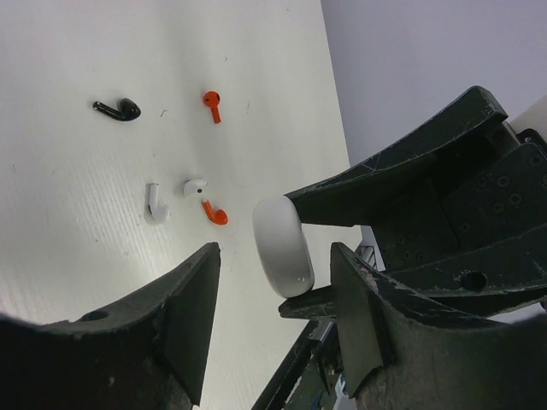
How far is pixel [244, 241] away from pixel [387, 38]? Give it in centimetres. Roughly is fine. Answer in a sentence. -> The distance separating pixel [244, 241] and pixel [387, 38] is roughly 57 centimetres.
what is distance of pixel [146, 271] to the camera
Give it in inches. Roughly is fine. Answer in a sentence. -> Pixel [146, 271] is at a depth of 10 inches.
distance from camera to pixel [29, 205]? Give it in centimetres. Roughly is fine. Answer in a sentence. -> Along the camera's viewing axis, pixel [29, 205] is 18 centimetres out.
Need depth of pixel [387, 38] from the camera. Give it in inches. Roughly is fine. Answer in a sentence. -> Looking through the camera, pixel [387, 38] is about 27 inches away.
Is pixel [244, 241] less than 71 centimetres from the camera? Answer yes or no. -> Yes.
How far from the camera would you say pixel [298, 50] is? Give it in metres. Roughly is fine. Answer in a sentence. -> Seen from the camera, pixel [298, 50] lies at a depth of 0.55 metres.
